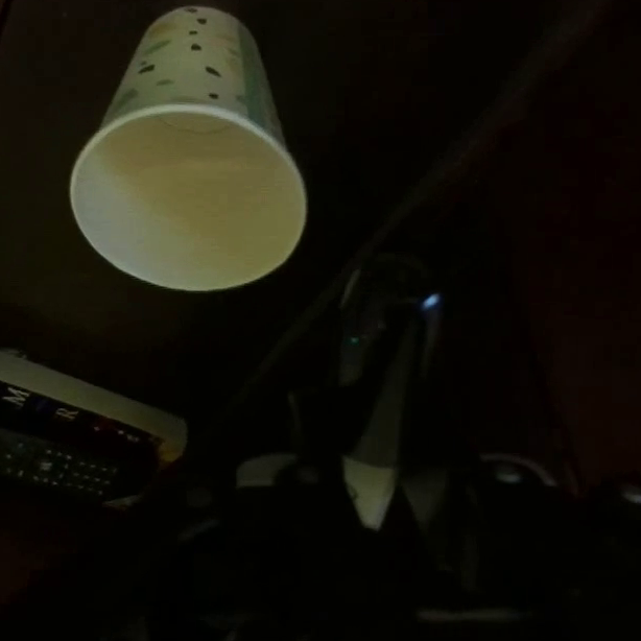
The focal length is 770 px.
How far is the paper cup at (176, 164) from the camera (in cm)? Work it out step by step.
Actual size ≈ 10.3 cm
Opposite edges: (138, 50), (219, 288)
Size in pixels = √((219 − 138)² + (288 − 50)²) = 251 px
Depth = focal length × actual size ÷ size in pixels = 770 × 10.3 ÷ 251 = 31.6 cm
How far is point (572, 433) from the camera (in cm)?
28.5
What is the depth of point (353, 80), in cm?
37.1
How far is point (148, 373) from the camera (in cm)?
53.2
